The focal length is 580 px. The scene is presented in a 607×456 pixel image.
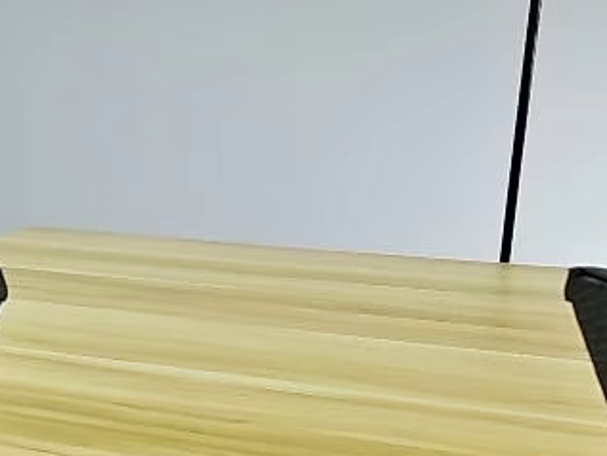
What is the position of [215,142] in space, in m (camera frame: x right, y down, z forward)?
(-0.312, -0.301, 2.058)

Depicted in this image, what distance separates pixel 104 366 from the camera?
472 millimetres

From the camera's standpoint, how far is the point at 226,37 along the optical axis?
78.67 inches

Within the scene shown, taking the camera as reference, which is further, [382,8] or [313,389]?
[382,8]

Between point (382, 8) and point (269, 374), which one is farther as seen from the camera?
point (382, 8)

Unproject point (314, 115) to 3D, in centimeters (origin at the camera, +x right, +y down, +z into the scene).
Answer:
(3.8, -38.0, 198.6)

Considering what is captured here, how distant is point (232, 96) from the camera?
6.642 feet

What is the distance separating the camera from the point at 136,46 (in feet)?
6.761

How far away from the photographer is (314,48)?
195.3 centimetres

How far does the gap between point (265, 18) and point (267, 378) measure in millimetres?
1716

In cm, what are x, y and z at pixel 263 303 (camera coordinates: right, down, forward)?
(-4.5, 8.5, 64.6)

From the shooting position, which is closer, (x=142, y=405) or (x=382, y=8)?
(x=142, y=405)

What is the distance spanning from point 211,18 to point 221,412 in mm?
1818

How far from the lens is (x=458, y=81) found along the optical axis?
190.0 centimetres

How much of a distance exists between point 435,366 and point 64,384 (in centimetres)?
30.0

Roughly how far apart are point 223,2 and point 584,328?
2066 millimetres

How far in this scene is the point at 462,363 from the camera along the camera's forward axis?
502mm

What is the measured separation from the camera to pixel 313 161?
2.011 metres

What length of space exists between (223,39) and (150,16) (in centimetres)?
27.5

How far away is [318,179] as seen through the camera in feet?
6.615

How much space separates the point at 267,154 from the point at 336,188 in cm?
27.0
